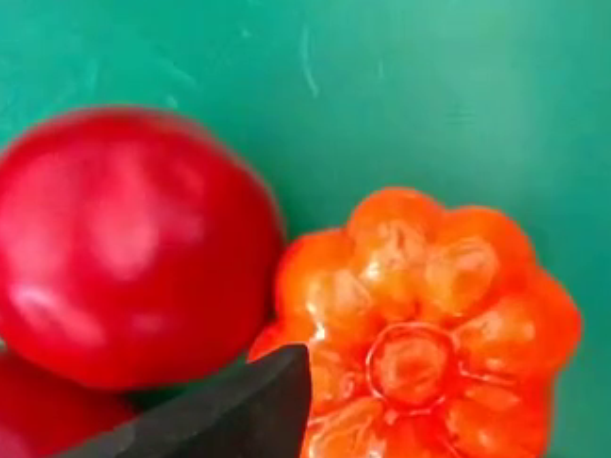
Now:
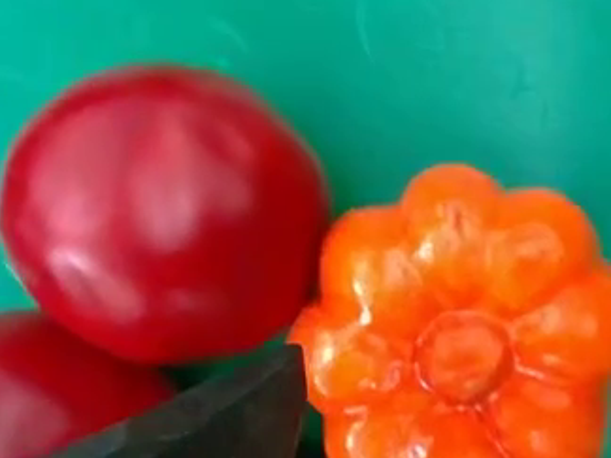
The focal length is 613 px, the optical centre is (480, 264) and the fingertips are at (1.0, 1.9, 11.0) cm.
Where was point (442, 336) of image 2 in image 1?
[390, 347]
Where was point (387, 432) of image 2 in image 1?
[344, 440]
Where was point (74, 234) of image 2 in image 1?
[35, 271]
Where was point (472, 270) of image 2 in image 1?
[416, 284]
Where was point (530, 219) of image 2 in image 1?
[469, 235]
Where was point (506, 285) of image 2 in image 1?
[448, 297]
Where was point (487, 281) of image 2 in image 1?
[430, 294]
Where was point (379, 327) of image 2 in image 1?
[333, 341]
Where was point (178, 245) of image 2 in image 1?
[137, 277]
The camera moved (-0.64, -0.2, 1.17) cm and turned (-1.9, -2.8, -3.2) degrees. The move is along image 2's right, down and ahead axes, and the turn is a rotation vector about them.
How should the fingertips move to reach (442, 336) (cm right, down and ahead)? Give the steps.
Match in image 1: (390, 347)
Lens distortion: small
With the camera's turn undone = (390, 347) rotated by (1.9, 2.8, 3.2) degrees = (417, 322)
Disparity in x = 417 - 442 = -25 px
Pixels from centre = 417 - 480 = -63 px
Depth = (focal length · move right - pixels from centre · move ahead) / disparity = (613 · (-0.64) - (-63) · 1.17) / (-25) = (-392.32 - (-73.71)) / (-25) = -318.61 / (-25) = 12.7 cm
Right of the camera = (x - centre x) · depth / focal length = (442 - 480) · 12.7 / 613 = -0.8 cm
Down from the camera = (y - centre y) · depth / focal length = (336 - 264) · 12.7 / 613 = 1.5 cm
From the fingertips = (right, down, depth) - fingertips = (-0.8, 1.5, 12.7) - (1.0, 1.9, 11.0) = (-1.8, -0.4, 1.7) cm
Between the fingers? no
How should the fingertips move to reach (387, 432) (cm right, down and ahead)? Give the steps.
Match in image 1: (344, 440)
Lens distortion: small
With the camera's turn undone = (344, 440) rotated by (1.9, 2.8, 3.2) degrees = (367, 410)
Disparity in y = 410 - 432 = -22 px
Pixels from centre = 410 - 264 = 146 px
Depth = (focal length · move down - pixels from centre · move ahead) / disparity = (613 · (-0.2) - 146 · 1.17) / (-22) = (-122.6 - 170.82) / (-22) = -293.42 / (-22) = 13.3 cm
Right of the camera = (x - centre x) · depth / focal length = (387 - 480) · 13.3 / 613 = -2.0 cm
Down from the camera = (y - centre y) · depth / focal length = (432 - 264) · 13.3 / 613 = 3.6 cm
From the fingertips = (right, down, depth) - fingertips = (-2.0, 3.6, 13.3) - (1.0, 1.9, 11.0) = (-3.0, 1.7, 2.3) cm
Between the fingers? no
